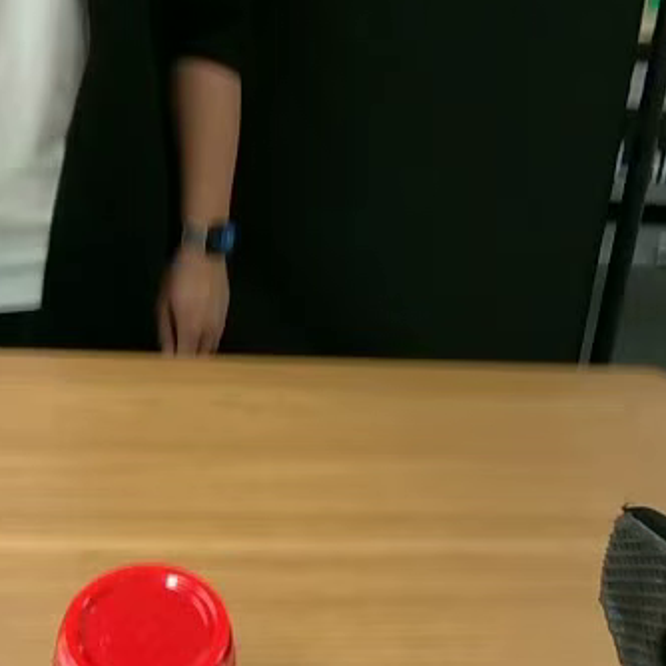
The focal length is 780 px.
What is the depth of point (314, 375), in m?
0.669
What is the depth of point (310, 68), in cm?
74.1
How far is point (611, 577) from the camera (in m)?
0.093
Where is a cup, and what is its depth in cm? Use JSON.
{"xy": [146, 663], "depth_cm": 26.5}
